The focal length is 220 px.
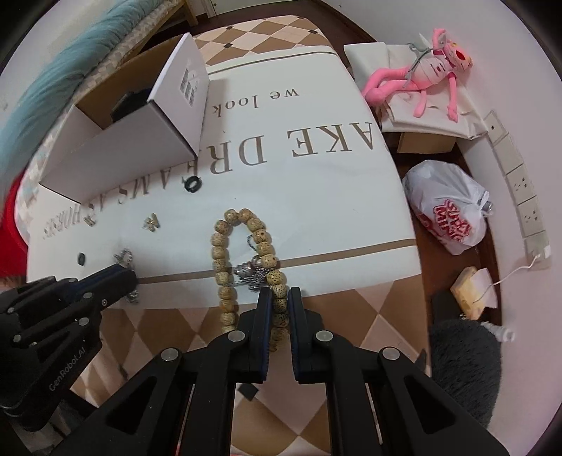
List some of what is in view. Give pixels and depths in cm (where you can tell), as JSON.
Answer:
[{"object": "small silver chain", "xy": [251, 274]}, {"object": "wooden bead bracelet", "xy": [222, 261]}, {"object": "white plastic bag", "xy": [450, 210], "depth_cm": 38.9}, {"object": "teal blanket", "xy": [53, 88]}, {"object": "pink plush toy", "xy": [422, 81], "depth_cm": 40.5}]

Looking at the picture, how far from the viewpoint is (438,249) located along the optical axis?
519 mm

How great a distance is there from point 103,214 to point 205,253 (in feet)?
0.444

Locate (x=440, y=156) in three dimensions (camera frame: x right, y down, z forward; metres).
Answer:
(0.534, -0.273, 0.530)

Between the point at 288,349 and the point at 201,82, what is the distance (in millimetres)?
238

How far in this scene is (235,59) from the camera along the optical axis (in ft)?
0.630

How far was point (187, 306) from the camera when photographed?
136 millimetres

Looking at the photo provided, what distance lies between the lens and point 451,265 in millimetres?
500

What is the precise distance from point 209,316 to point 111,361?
12.7cm

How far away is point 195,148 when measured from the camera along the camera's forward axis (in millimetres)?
154

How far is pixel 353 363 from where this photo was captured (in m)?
0.062

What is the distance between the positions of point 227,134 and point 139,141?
73 millimetres

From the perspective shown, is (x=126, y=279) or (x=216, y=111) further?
(x=216, y=111)

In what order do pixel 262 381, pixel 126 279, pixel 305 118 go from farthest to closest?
pixel 305 118
pixel 126 279
pixel 262 381

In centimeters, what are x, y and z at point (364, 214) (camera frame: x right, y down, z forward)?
(5.6, -1.6, 13.5)

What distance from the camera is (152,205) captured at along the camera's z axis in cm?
15.7

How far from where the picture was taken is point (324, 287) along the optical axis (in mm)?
129

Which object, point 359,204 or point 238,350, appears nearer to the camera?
point 238,350
